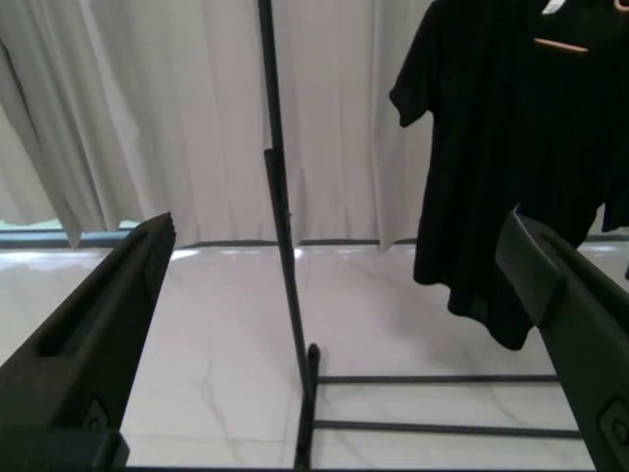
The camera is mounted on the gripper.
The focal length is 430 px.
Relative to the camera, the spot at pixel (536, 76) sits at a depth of 64.4 centimeters.
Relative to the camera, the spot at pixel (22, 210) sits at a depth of 184.1 centimeters.
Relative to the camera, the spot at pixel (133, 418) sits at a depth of 115.3 centimeters.
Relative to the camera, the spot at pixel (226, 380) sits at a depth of 125.6 centimeters.
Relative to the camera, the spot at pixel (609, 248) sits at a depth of 170.3 centimeters.
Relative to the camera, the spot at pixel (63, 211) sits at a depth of 173.2 centimeters.
